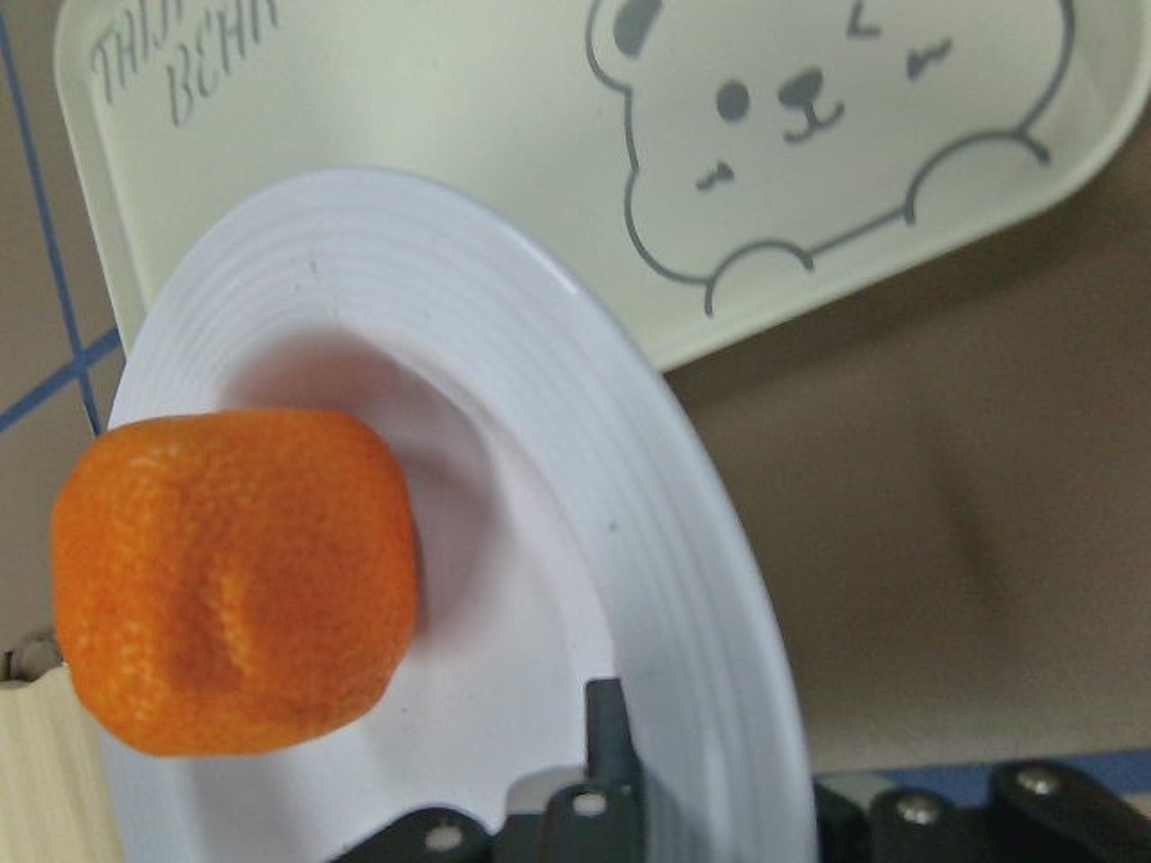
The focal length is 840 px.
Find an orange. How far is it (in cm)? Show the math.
Position in the image: (234, 556)
Edges: (223, 411), (246, 752)
Apparent size = √((246 − 223)² + (752 − 411)²) = 342 px
True size ≈ 6.8 cm
Distance from the camera = focal length × true size ÷ apparent size = 840 × 6.8 ÷ 342 = 16.7 cm
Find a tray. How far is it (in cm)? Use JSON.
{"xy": [729, 166], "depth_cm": 22.4}
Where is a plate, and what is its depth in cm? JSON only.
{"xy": [365, 292], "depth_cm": 15.8}
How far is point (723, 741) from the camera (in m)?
0.118
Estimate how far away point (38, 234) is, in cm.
43.7
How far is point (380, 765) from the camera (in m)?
0.202
